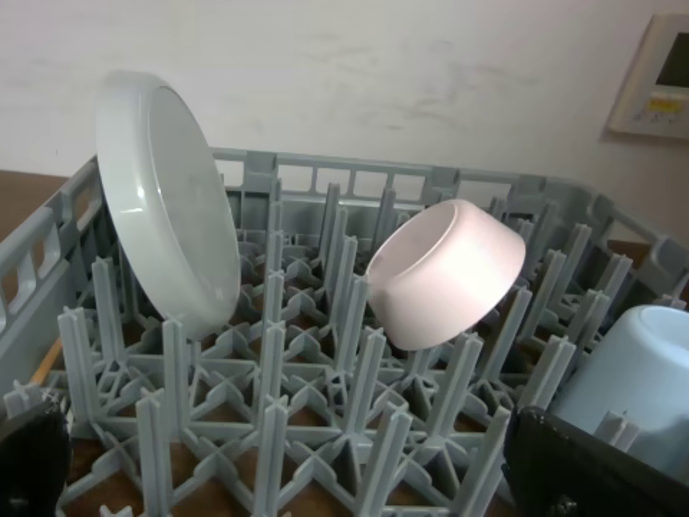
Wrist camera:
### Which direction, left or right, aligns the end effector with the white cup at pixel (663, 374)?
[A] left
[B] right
B

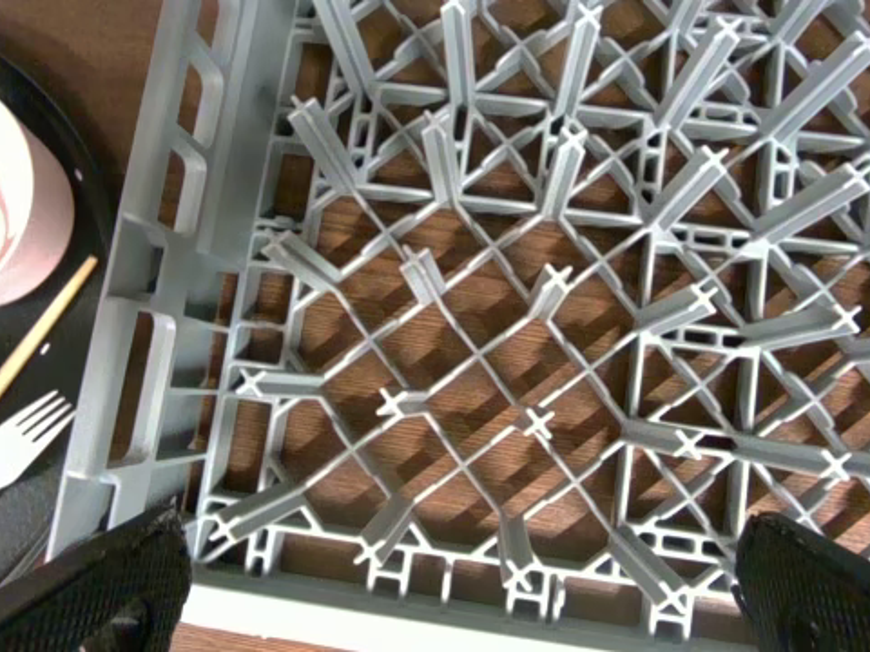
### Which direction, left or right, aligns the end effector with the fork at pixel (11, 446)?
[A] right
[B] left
B

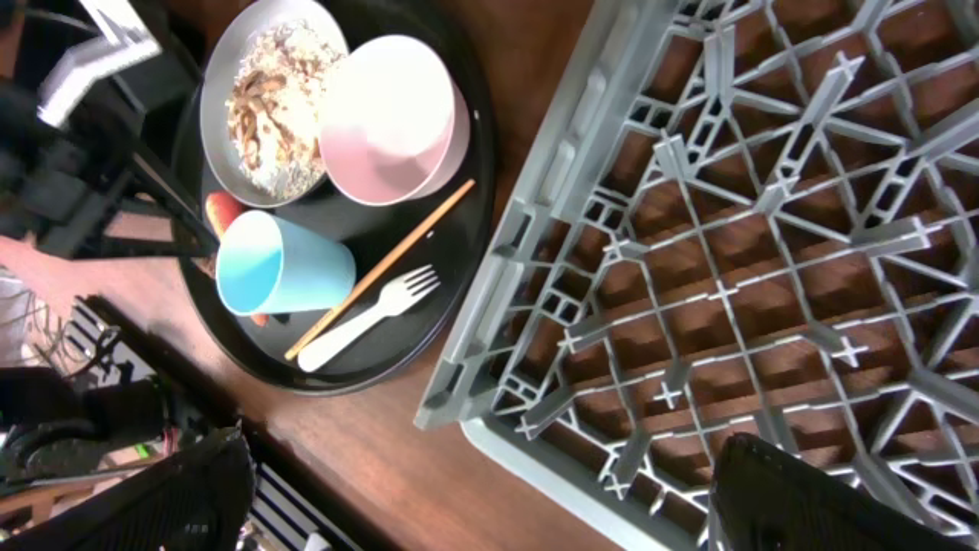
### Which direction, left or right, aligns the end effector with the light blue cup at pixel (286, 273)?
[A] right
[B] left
B

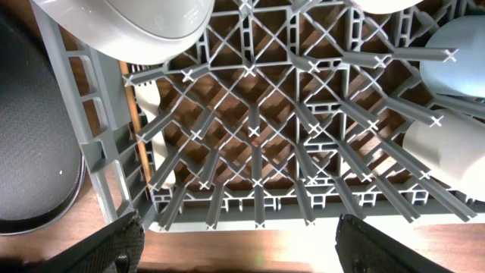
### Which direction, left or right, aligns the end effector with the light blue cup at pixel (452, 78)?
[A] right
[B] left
A

